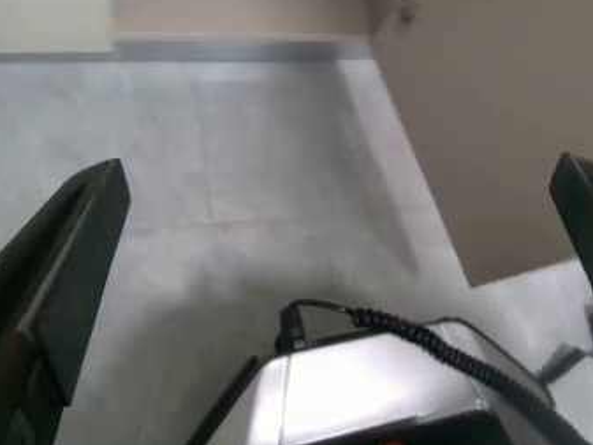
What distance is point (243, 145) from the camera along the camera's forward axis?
2.950ft

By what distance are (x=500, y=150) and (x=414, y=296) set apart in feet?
1.07

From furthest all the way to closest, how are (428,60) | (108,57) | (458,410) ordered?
(108,57) → (428,60) → (458,410)

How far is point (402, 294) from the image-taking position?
2.976ft

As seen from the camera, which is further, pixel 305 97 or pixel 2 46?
pixel 305 97

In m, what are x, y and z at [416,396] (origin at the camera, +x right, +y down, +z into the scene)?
(0.125, 0.183, 0.608)

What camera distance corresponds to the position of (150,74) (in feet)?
2.90

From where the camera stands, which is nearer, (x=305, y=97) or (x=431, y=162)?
(x=431, y=162)

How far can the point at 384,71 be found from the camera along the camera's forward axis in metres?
0.85

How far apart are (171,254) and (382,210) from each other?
1.129ft

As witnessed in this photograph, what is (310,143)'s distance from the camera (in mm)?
930

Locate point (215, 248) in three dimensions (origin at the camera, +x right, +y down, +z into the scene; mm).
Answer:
(-121, 39, 848)

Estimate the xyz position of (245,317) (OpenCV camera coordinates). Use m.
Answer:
(-0.076, 0.137, 0.834)

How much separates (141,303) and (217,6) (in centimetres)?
43.3

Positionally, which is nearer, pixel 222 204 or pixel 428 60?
pixel 428 60

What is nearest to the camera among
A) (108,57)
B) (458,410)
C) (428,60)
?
(458,410)

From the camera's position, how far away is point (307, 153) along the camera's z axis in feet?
3.03

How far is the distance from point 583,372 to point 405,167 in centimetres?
45.2

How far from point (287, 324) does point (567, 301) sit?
23.48 inches

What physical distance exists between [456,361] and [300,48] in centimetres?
50.5

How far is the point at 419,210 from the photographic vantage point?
95.4 centimetres

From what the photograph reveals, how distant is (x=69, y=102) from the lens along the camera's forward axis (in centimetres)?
83.8

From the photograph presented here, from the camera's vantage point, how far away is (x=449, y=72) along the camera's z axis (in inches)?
28.11
